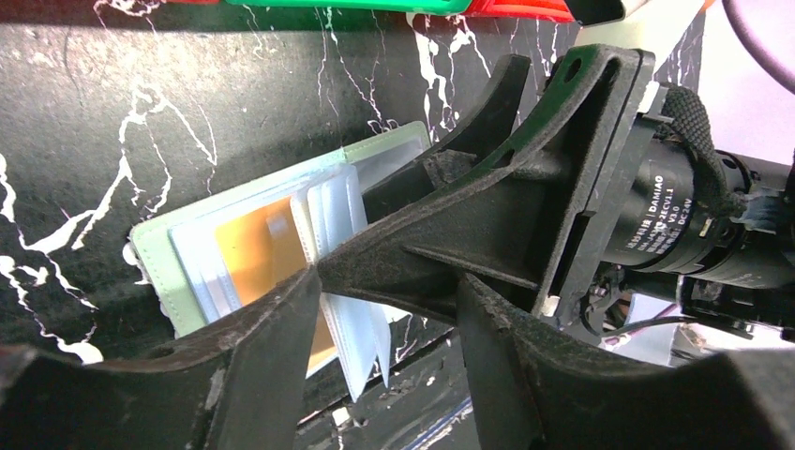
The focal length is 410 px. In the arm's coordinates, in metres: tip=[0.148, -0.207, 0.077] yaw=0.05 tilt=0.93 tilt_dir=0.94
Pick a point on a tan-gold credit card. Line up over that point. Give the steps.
Tan-gold credit card: pixel (246, 249)
Going straight down, the gripper lands at: (383, 277)
Error right in the picture ≈ -0.025 m
Error up in the picture ≈ 0.001 m
Picture right, in the arm's axes = (cos(yaw), sin(yaw)) = (cos(0.05), sin(0.05)) = (0.999, 0.050)
Picture up, in the arm's axes = (-sin(yaw), cos(yaw)) = (-0.050, 0.999)
Move = error right * picture right + error up * picture up = -0.025 * (0.999, 0.050) + 0.001 * (-0.050, 0.999) = (-0.025, 0.000) m
New position = tip + move = (0.148, -0.207) + (-0.025, 0.000) = (0.123, -0.207) m
Distance to move = sqrt((-0.025)^2 + 0.000^2) = 0.025 m
Already lined up (within 0.02 m)? 0.025 >= 0.02, so no
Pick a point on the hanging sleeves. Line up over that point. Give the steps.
Hanging sleeves: pixel (362, 341)
Going straight down, the gripper lands at: (383, 277)
Error right in the picture ≈ 0.009 m, ignoring height (the point only appears left of the landing spot because of the viewpoint)
Error up in the picture ≈ -0.040 m
Picture right, in the arm's axes = (cos(yaw), sin(yaw)) = (cos(0.05), sin(0.05)) = (0.999, 0.050)
Picture up, in the arm's axes = (-sin(yaw), cos(yaw)) = (-0.050, 0.999)
Move = error right * picture right + error up * picture up = 0.009 * (0.999, 0.050) + (-0.040) * (-0.050, 0.999) = (0.011, -0.040) m
New position = tip + move = (0.148, -0.207) + (0.011, -0.040) = (0.159, -0.247) m
Distance to move = sqrt(0.011^2 + (-0.040)^2) = 0.041 m
Already lined up (within 0.02 m)? 0.041 >= 0.02, so no
